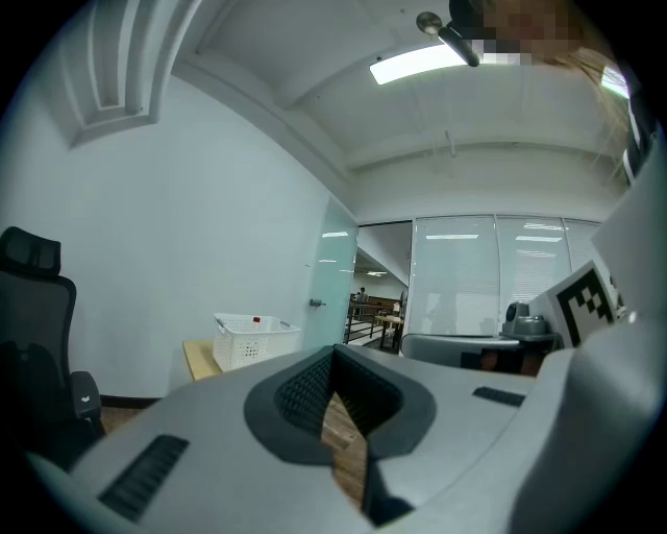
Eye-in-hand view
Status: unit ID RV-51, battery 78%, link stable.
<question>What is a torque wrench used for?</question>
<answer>Tightening bolts to a set torque.</answer>
<question>What depth does the camera see pixel column 225, row 330 at? A rough figure will do. Say it as you would aloud.</question>
<answer>Forty-eight centimetres</answer>
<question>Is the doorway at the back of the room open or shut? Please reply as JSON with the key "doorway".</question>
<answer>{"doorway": "open"}</answer>
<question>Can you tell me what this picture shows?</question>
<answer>It is a fisheye view of a white-walled office room, with grey robotic equipment in the foreground and furniture, a basket and glass panels beyond it.</answer>
<question>Measured from the camera, is pixel column 231, row 195 farther than the white basket at column 252, row 339? Return a boolean.</question>
<answer>True</answer>
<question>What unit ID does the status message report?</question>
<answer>The unit ID is RV-51.</answer>
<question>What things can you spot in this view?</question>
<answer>I can see a black office chair, a white plastic basket, a glass door, glass panels with blinds, ceiling lights, a black-and-white marker and grey robotic equipment.</answer>
